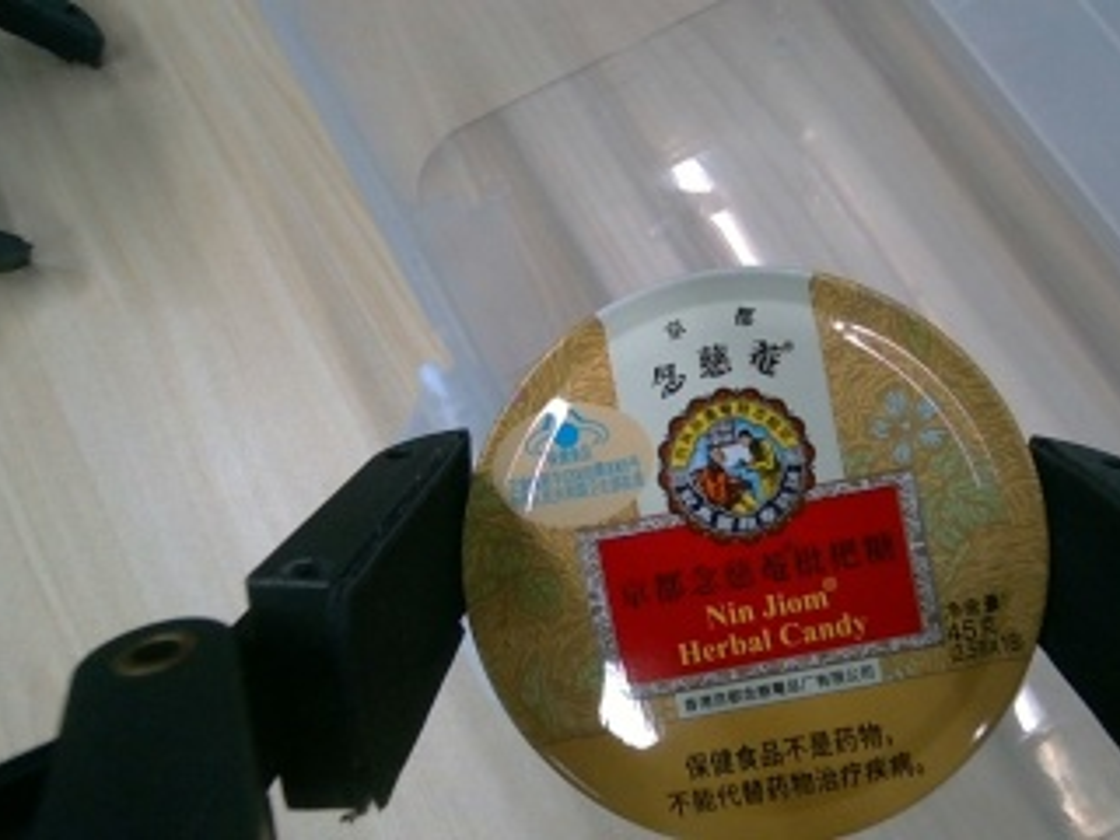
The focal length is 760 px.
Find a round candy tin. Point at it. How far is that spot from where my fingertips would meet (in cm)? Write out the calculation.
Where the fingertips would meet: at (727, 464), depth ≈ 11.2 cm
Round candy tin: at (754, 568), depth ≈ 7.8 cm
Ahead = object depth - fingertip depth = 7.8 - 11.2 = -3.4 cm
Right of the fingertips ≈ 0.0 cm
Down from the fingertips ≈ 0.9 cm
Total distance = √(ahead² + right² + down²) = √((-3.4)² + 0.0² + 0.9²) = 3.5 cm
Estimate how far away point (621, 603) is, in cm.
7.8
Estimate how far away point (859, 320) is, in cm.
7.9
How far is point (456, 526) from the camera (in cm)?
8.7
